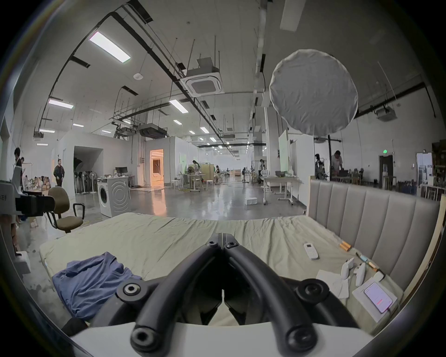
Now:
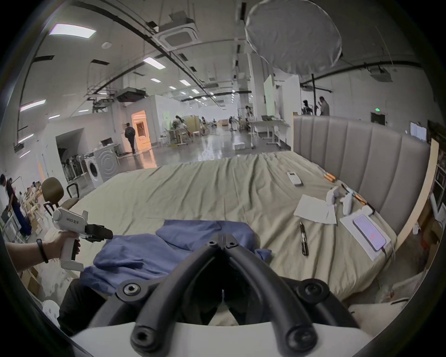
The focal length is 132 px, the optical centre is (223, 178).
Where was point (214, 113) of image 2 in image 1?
[228, 162]
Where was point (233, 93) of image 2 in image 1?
[248, 144]
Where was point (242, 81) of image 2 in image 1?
[258, 134]
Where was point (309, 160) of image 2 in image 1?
[325, 226]
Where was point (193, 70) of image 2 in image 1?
[213, 118]
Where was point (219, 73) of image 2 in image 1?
[237, 124]
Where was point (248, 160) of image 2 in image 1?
[264, 226]
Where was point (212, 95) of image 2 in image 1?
[228, 145]
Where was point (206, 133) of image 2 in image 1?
[218, 182]
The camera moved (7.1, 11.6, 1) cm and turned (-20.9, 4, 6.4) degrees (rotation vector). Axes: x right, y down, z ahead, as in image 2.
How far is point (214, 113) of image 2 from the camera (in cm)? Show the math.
Same point in image 1: (228, 162)
Lens distortion: too large to triangulate
Depth by eye ≈ 723.9 cm
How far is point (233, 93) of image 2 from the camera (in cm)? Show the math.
Same point in image 1: (248, 144)
Lens distortion: too large to triangulate
Depth by eye ≈ 672.0 cm
